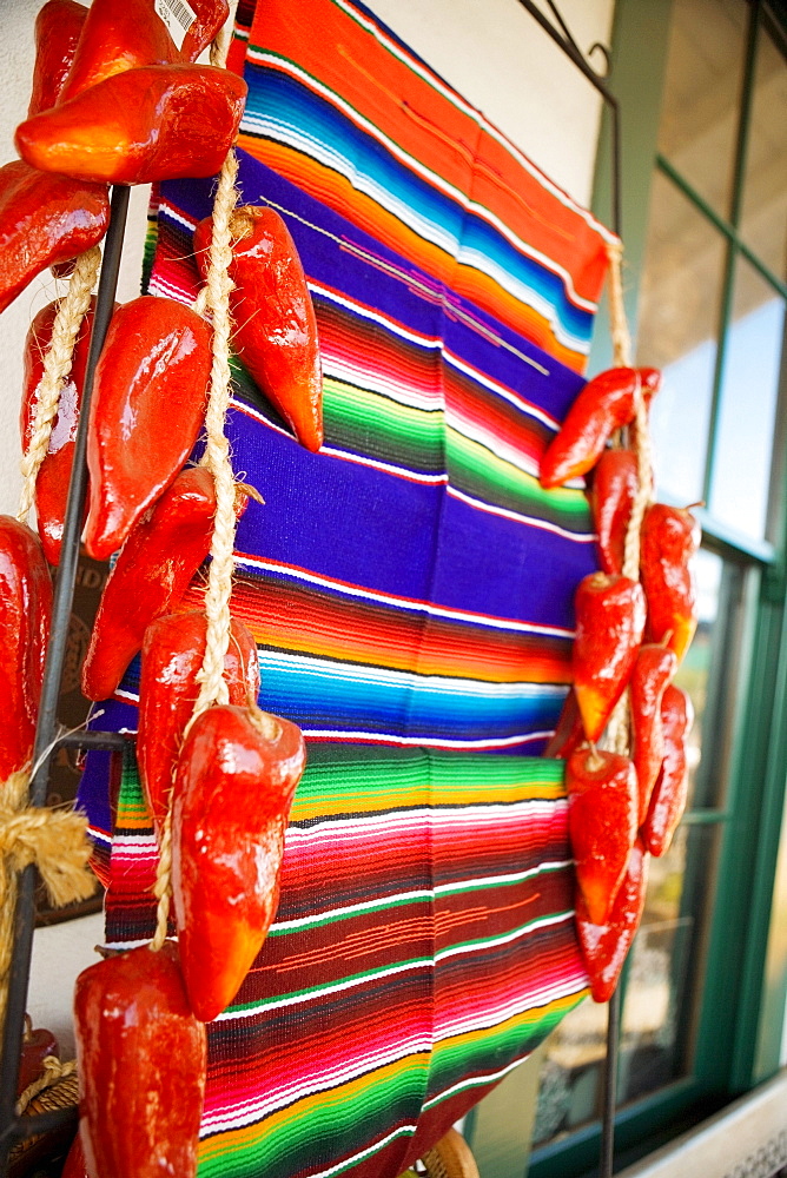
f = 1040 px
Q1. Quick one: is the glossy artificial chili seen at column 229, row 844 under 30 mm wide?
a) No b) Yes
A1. a) No

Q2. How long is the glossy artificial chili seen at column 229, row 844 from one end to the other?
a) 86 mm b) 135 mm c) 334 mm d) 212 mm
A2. b) 135 mm

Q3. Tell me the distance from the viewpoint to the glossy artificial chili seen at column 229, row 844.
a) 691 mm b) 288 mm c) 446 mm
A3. c) 446 mm

